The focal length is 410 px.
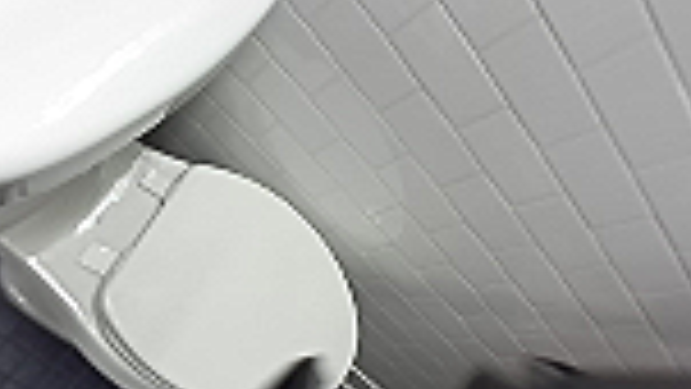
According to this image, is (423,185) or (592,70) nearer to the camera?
(592,70)

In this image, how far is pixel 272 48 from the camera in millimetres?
576

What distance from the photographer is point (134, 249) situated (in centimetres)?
58.8

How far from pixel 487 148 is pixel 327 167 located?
0.844 ft

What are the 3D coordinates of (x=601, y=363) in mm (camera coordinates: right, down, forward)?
(473, 313, 743)

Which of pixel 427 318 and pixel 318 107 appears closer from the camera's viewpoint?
pixel 318 107

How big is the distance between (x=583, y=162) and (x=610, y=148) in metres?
0.034

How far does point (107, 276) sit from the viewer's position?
22.08 inches

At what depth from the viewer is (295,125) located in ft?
2.141

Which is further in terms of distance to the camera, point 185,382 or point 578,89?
point 185,382

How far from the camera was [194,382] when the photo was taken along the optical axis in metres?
0.566

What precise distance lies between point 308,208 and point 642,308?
1.866 feet

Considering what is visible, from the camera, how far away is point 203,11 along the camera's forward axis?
28.5 cm

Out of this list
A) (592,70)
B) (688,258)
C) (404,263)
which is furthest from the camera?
(404,263)

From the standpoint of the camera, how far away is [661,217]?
51.8 cm

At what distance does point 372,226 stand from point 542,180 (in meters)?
0.294

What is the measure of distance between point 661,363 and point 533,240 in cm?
34.0

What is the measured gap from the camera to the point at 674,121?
44.1 centimetres

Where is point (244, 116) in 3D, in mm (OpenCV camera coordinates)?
(-166, -128, 683)

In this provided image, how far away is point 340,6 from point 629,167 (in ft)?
1.294

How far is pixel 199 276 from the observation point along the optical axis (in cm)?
63.5

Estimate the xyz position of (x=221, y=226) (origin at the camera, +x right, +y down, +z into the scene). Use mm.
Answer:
(-207, 54, 685)

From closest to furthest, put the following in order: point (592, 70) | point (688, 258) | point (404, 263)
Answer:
1. point (592, 70)
2. point (688, 258)
3. point (404, 263)
